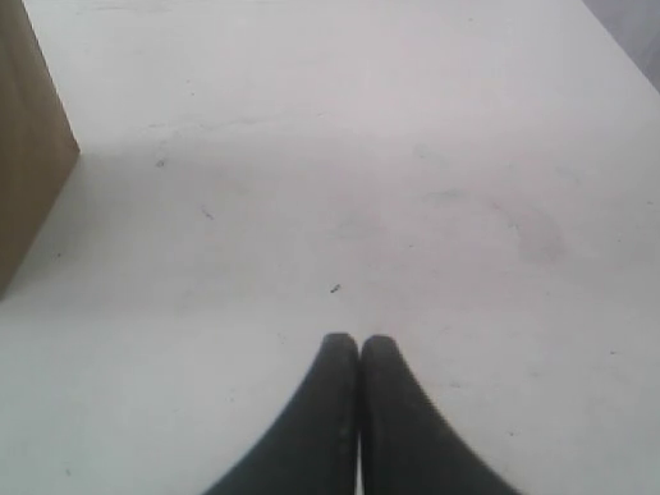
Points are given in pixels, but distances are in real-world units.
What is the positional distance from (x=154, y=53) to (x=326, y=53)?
15.7cm

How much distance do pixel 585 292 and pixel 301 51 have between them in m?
0.35

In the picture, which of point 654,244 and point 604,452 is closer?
point 604,452

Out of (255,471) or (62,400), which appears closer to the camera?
(255,471)

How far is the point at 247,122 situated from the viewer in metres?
0.48

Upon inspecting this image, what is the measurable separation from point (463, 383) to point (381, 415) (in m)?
0.22

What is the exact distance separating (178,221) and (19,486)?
170 mm

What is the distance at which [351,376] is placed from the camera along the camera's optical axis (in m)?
0.10

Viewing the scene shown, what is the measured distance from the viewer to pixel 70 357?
32.0 cm

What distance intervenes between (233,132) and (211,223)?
0.348ft

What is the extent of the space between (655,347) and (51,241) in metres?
0.34

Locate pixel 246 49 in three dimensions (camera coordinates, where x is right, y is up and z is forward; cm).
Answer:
(-7.7, 18.3, 57.9)

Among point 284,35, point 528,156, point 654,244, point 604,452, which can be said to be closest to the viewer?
point 604,452

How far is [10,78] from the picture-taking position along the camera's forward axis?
0.34m

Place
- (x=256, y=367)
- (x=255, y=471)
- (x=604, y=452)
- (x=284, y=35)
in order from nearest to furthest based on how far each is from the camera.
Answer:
1. (x=255, y=471)
2. (x=604, y=452)
3. (x=256, y=367)
4. (x=284, y=35)

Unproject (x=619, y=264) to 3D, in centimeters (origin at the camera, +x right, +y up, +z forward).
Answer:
(16.5, -0.9, 35.6)

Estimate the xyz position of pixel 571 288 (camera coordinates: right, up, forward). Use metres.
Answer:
(0.132, -0.022, 0.343)

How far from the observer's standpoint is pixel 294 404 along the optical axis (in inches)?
3.60

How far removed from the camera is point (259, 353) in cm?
31.7

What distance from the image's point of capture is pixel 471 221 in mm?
387

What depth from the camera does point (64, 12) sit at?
25.73 inches

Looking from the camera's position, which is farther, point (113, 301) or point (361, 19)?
point (361, 19)

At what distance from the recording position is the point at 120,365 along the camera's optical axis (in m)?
0.32
